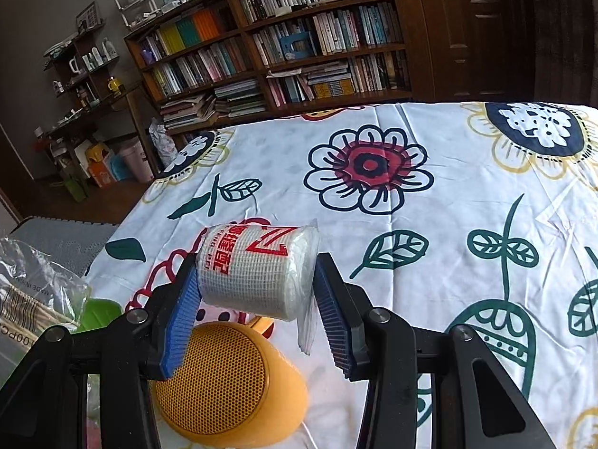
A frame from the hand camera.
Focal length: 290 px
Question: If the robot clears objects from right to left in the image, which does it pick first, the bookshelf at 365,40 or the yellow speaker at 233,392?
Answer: The bookshelf.

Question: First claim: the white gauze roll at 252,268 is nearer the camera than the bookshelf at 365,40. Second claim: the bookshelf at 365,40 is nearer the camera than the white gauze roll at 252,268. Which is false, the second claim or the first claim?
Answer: The second claim.

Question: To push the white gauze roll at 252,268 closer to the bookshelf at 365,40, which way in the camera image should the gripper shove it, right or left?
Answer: Right.

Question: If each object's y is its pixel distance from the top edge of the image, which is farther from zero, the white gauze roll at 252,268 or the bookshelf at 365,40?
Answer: The white gauze roll.

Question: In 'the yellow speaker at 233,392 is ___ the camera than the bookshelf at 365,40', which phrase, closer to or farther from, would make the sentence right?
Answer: Closer to.

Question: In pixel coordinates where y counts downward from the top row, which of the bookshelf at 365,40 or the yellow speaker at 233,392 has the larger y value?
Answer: The yellow speaker.

